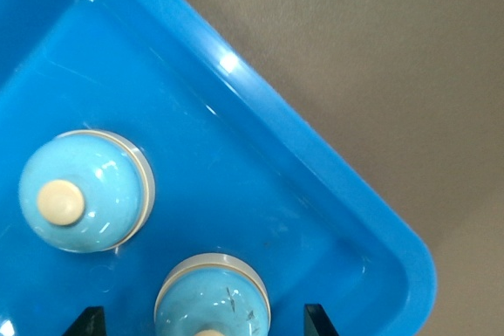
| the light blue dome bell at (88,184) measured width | 6.2 centimeters |
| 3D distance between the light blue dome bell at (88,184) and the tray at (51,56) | 8.0 centimeters |
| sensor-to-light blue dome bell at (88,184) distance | 15.0 centimeters |
